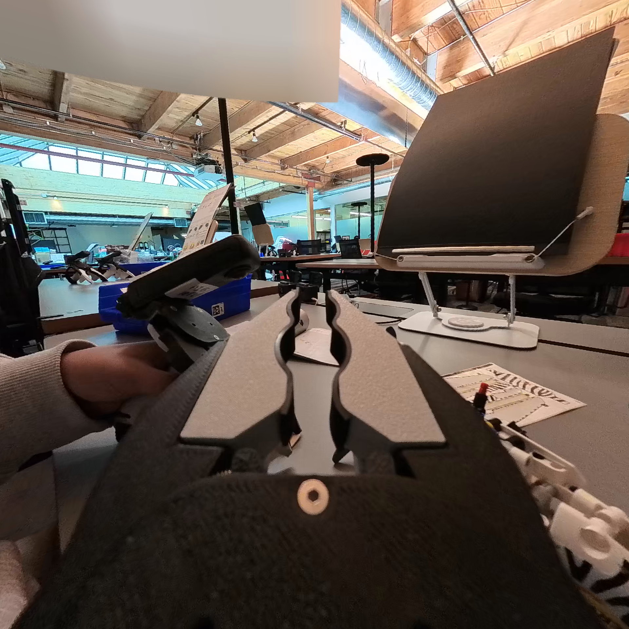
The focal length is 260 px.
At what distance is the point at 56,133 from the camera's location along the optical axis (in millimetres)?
4416

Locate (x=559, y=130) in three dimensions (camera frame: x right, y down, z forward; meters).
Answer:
(0.358, -0.269, 0.386)

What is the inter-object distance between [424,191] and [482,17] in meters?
4.507

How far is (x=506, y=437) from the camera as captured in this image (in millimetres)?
144

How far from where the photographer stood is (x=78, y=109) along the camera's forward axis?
14.486 feet

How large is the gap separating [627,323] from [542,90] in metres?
3.442

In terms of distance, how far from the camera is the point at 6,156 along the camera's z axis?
485.5 cm

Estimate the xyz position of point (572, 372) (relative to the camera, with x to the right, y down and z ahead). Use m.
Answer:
(0.326, 0.073, 0.333)

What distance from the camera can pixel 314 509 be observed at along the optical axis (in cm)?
5.2

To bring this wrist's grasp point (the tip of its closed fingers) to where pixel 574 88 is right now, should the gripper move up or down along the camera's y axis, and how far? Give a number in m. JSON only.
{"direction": "up", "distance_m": 0.327}

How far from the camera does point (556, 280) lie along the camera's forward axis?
1422mm

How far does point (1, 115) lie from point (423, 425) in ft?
21.960

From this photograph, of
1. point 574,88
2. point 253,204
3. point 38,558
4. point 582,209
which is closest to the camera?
point 38,558

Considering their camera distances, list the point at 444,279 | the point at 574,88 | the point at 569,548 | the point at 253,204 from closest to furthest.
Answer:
1. the point at 569,548
2. the point at 574,88
3. the point at 444,279
4. the point at 253,204

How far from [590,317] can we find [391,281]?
213.6 cm

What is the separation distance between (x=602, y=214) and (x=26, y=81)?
21.059ft

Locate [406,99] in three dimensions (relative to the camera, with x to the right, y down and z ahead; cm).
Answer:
(122.7, -287.8, 353.7)

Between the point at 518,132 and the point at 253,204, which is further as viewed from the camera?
the point at 253,204

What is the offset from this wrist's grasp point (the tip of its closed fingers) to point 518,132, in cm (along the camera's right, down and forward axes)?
(32.9, -28.0, 27.4)

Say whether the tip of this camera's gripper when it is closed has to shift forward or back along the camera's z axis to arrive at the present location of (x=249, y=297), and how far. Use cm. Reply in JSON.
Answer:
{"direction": "forward", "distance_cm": 59.7}

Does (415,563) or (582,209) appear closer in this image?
(415,563)

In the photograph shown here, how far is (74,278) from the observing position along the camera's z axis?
1443 millimetres

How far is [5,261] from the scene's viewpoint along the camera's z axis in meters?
1.429

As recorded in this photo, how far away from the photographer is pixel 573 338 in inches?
17.46

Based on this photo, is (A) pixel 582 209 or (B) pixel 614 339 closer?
(A) pixel 582 209

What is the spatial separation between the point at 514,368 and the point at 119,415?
1.463 feet

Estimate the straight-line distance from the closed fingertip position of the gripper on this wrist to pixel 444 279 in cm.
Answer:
209.0
